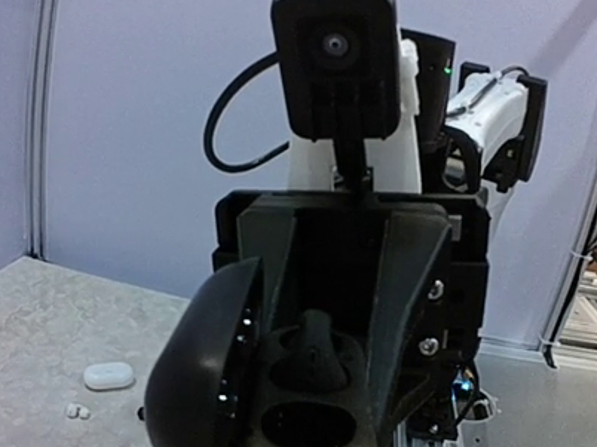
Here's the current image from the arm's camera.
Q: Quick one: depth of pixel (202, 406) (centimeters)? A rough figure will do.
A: 7 cm
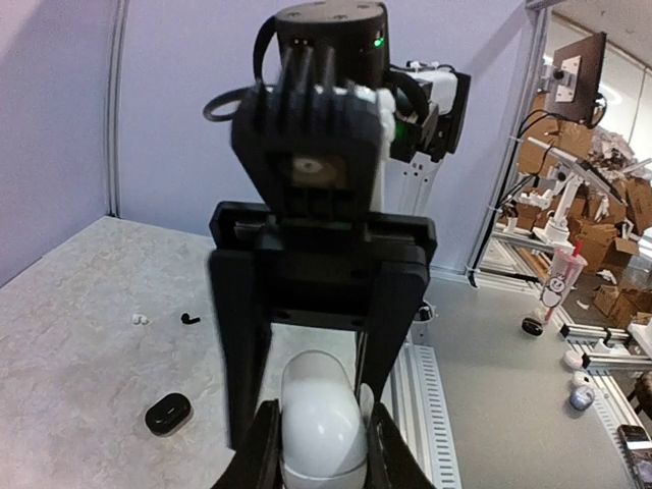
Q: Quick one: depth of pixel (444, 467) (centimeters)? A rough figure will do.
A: 37 cm
